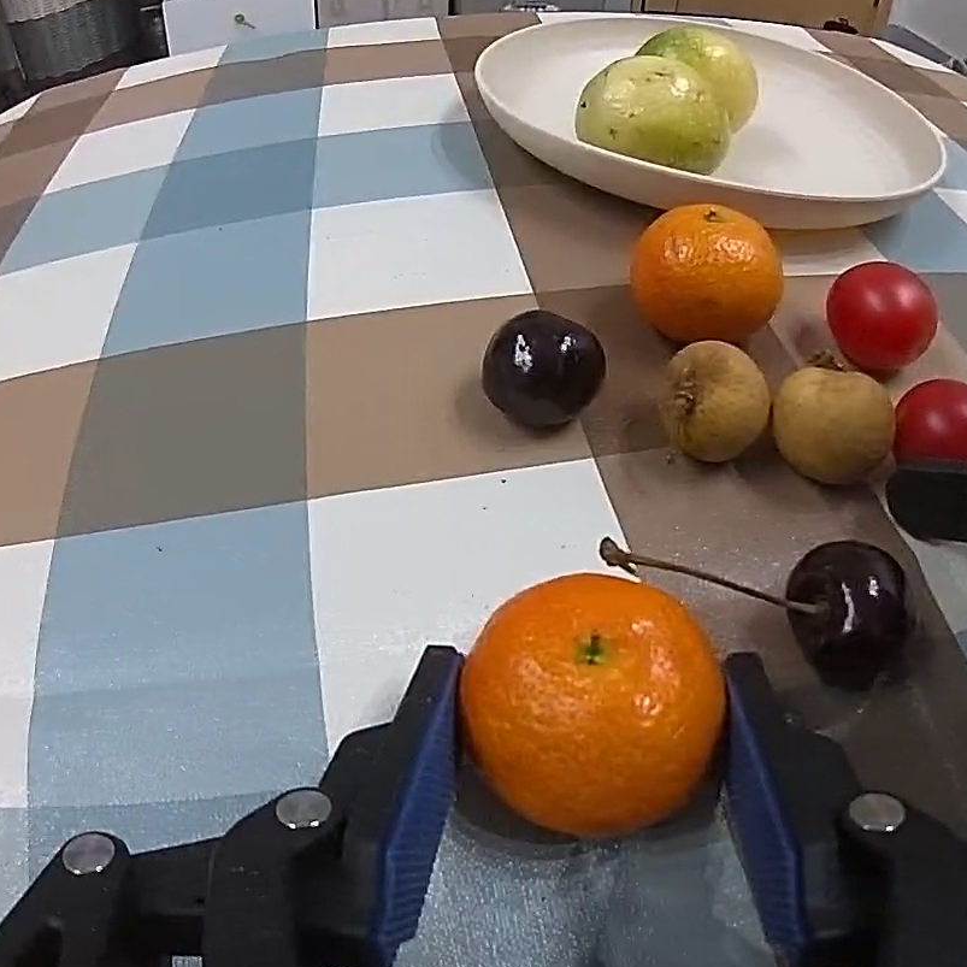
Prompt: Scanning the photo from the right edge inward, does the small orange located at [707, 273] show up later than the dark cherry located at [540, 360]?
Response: No.

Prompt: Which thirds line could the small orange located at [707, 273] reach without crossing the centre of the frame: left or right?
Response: Right.

